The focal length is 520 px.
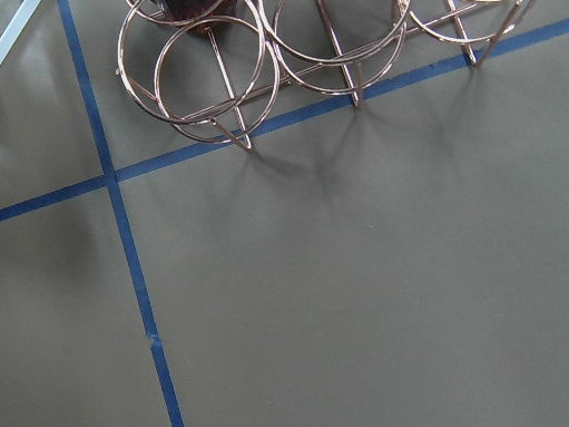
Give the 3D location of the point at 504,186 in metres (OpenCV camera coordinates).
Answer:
(0.158, -0.019, 0.379)

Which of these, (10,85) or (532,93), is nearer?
(532,93)

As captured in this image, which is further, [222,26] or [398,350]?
[222,26]

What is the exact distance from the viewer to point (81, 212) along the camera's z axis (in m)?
0.422

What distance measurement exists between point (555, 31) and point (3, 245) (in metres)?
0.462

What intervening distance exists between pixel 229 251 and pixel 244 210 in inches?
1.35

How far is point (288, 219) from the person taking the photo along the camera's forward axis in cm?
39.9

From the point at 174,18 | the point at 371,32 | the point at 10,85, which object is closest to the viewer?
the point at 174,18

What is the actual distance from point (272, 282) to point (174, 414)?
5.16 inches

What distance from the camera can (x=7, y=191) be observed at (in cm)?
43.2

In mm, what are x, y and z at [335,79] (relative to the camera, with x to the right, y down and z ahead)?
(39, -102, 399)

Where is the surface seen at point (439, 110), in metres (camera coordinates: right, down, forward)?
(0.114, -0.075, 0.387)

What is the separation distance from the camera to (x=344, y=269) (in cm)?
39.1

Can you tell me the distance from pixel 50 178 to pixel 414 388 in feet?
1.095

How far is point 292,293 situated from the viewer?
1.297 feet

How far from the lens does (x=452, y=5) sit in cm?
38.8

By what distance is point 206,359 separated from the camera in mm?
402

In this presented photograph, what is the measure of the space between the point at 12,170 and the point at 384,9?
329mm

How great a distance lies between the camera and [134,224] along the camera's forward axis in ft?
1.363

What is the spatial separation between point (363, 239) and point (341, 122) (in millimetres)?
90

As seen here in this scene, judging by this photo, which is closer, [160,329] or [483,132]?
[483,132]

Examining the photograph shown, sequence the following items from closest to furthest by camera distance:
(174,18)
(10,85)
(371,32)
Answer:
(174,18), (371,32), (10,85)

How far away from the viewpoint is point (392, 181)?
390mm
